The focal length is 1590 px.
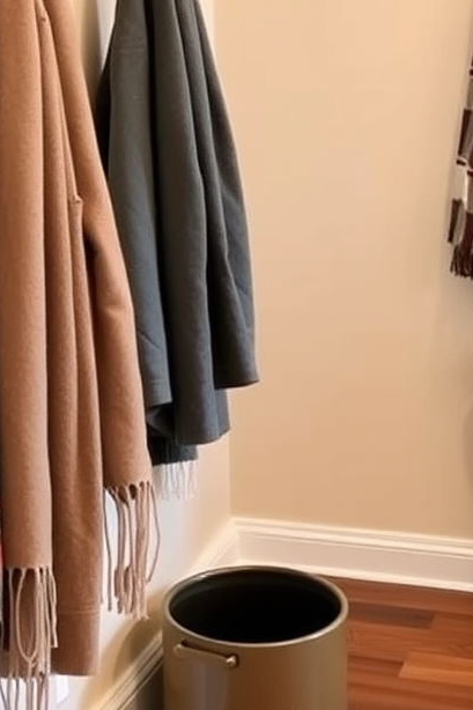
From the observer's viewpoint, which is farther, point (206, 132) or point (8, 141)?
point (206, 132)

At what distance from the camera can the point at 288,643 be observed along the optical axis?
97.6 inches

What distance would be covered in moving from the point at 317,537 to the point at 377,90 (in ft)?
3.13

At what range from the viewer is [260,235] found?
3.30 m

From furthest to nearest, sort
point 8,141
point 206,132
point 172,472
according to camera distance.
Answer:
point 172,472 > point 206,132 > point 8,141

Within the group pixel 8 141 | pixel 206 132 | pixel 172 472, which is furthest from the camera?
pixel 172 472

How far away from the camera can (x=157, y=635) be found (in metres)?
2.88

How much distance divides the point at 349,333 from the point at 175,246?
3.03 feet

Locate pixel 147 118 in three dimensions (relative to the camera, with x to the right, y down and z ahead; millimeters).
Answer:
(-136, -361, 2415)

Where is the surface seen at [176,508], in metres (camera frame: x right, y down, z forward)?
(-0.11, 0.29, 3.05)

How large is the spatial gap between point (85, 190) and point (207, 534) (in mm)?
1382

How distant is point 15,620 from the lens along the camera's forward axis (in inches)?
76.0

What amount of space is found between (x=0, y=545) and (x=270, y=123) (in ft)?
5.14

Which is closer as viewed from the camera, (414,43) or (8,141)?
(8,141)

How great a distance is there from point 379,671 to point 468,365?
0.63 metres

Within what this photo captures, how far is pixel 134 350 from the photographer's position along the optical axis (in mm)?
2139

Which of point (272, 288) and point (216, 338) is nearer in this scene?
point (216, 338)

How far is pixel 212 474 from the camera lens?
10.9 feet

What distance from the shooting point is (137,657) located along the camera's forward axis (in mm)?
2801

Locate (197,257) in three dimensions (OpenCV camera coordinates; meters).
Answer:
(-0.06, -0.15, 2.45)

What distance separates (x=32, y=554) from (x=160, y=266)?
68 centimetres

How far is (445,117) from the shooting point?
10.3 ft

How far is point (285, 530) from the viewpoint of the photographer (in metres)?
3.45
